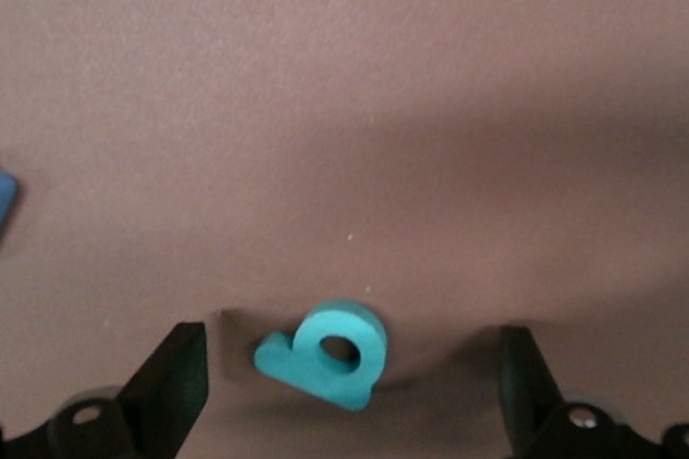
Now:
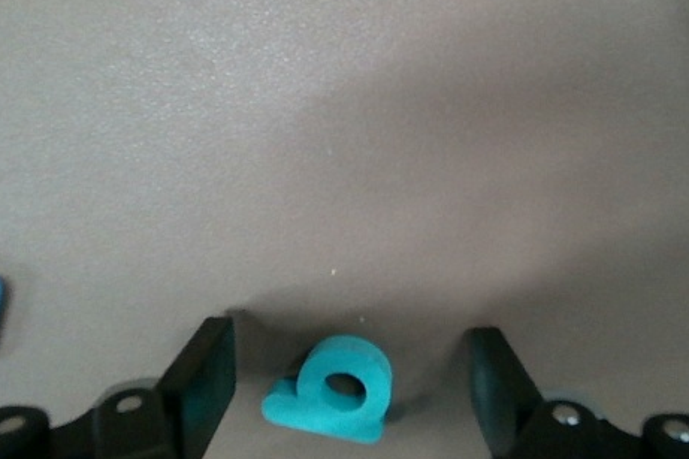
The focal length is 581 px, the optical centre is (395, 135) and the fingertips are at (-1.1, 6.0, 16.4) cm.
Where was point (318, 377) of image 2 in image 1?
[316, 336]
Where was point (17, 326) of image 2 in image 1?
[23, 230]
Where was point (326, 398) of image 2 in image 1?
[320, 358]
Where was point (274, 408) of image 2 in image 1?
[267, 359]
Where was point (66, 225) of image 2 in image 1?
[93, 139]
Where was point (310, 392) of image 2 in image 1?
[305, 349]
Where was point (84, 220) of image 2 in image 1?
[112, 138]
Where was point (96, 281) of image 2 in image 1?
[111, 201]
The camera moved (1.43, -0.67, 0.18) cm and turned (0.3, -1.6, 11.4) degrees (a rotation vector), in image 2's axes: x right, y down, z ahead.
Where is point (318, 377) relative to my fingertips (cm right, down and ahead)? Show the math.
Match in image 1: (316, 336)
Lens distortion: small
Without the rotation = (316, 336) rotated by (-0.3, 1.6, -11.4) degrees = (374, 349)
Shift in x = 374 - 318 = 56 px
Pixels from centre = 374 - 395 = -21 px
Depth = (focal length × move right - pixels from centre × move ahead) / shift = (581 × 1.43 - (-21) × 0.18) / 56 = (830.83 - (-3.78)) / 56 = 834.61 / 56 = 14.9 cm
Right of the camera = (x - centre x) × depth / focal length = (318 - 395) × 14.9 / 581 = -2.0 cm
Down from the camera = (y - centre y) × depth / focal length = (377 - 135) × 14.9 / 581 = 6.2 cm
Offset = (right, down, depth) - fingertips = (-2.0, 6.2, 14.9) - (-1.1, 6.0, 16.4) = (-0.9, 0.2, -1.5) cm
Is that point where the fingertips would close? yes
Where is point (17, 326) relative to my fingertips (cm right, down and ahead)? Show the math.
Match in image 1: (23, 230)
Lens distortion: small
Without the rotation = (23, 230) rotated by (-0.3, 1.6, -11.4) degrees = (71, 300)
Shift in x = 71 - 17 = 54 px
Pixels from centre = 71 - 395 = -324 px
Depth = (focal length × move right - pixels from centre × move ahead) / shift = (581 × 1.43 - (-324) × 0.18) / 54 = (830.83 - (-58.32)) / 54 = 889.15 / 54 = 16.5 cm
Right of the camera ≈ -10.9 cm
Down from the camera ≈ 5.5 cm
Offset = (right, down, depth) - fingertips = (-10.9, 5.5, 16.5) - (-1.1, 6.0, 16.4) = (-9.8, -0.5, 0.1) cm
Is that point where the fingertips would close? no
